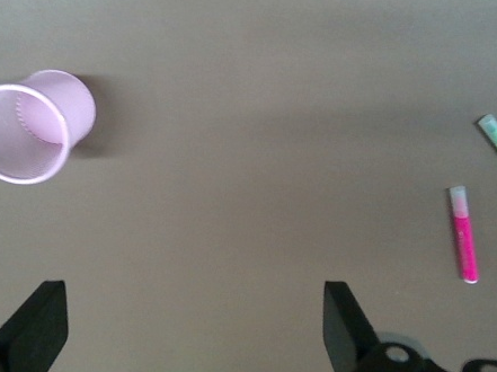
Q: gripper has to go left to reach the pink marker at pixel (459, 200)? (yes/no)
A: no
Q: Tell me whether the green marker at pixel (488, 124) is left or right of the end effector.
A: right
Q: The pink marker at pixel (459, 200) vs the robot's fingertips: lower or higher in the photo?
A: higher
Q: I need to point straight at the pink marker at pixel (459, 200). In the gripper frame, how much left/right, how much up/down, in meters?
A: right: 0.281 metres, then down: 0.032 metres
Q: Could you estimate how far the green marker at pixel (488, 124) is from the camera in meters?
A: 0.470 metres
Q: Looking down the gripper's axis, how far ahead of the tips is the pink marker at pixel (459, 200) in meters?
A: 0.333 metres
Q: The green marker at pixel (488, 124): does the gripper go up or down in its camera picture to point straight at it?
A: up
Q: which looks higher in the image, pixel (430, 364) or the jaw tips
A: the jaw tips
